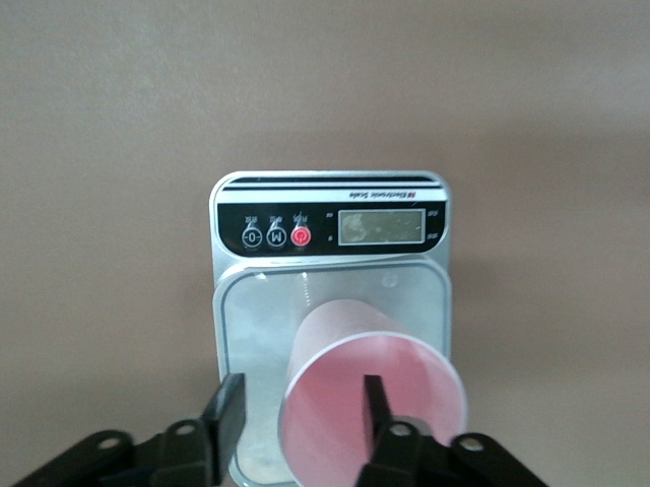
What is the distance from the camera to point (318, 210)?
0.234 metres

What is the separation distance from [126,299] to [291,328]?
0.361ft

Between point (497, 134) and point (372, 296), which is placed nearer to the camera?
point (372, 296)

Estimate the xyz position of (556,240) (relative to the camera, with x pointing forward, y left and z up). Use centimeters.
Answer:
(28.2, -16.4, 0.5)

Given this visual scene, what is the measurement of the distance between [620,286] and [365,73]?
0.811 ft

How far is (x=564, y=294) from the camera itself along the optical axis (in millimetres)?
291

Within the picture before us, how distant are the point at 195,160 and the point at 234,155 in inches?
0.93

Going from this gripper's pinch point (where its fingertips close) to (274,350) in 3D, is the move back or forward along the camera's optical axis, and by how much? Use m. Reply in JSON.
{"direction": "forward", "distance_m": 0.076}

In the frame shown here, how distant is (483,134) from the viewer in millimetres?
261

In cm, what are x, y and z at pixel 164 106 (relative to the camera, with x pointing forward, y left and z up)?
(23.4, 9.8, 8.5)

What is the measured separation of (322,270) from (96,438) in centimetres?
14.7

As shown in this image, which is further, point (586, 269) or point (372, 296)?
point (586, 269)

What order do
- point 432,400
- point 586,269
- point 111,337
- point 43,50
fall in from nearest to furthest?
point 432,400 < point 43,50 < point 111,337 < point 586,269

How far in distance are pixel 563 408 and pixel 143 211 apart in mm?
342

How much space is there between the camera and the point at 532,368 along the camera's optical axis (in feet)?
0.981

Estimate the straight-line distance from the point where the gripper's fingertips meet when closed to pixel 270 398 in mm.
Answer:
92

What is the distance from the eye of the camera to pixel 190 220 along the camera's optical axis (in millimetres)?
248

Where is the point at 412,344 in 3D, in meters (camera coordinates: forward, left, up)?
(0.199, -0.043, -0.049)

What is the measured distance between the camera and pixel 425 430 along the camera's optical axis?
5.14 inches

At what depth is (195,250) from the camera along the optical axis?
0.252 meters

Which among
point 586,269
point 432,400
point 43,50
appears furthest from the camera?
point 586,269

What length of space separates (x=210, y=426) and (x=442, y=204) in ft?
0.591

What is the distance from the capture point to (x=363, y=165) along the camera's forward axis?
10.05 inches

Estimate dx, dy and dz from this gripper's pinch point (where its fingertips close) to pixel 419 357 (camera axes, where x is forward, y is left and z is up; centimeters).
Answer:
(3.4, -5.7, 0.7)

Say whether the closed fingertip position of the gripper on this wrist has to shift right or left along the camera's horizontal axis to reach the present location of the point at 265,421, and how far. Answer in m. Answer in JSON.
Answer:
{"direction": "left", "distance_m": 0.029}

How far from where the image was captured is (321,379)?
226mm
